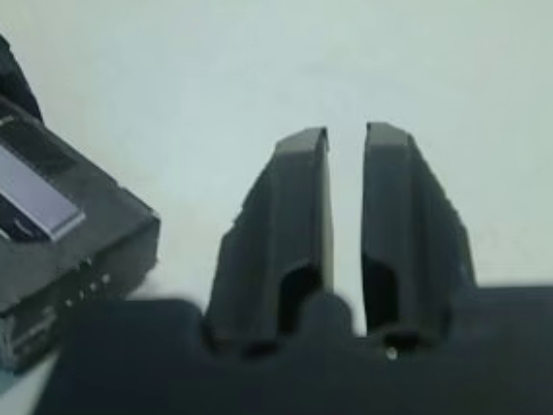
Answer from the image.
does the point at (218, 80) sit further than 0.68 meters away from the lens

No.

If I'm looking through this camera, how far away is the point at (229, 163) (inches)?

In camera coordinates, the point at (229, 163) has a depth of 9.8 inches.

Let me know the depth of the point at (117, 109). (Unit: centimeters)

Looking through the camera, the point at (117, 109) is about 25.9 centimeters away.

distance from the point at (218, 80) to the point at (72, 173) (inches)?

The distance separating the point at (218, 80) and the point at (72, 173) is roughly 4.0 inches.

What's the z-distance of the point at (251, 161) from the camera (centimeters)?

From the lens, the point at (251, 161) is about 25.1 centimeters away.

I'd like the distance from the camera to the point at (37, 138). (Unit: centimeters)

The camera is separated from the point at (37, 138) by 20.9 centimeters.

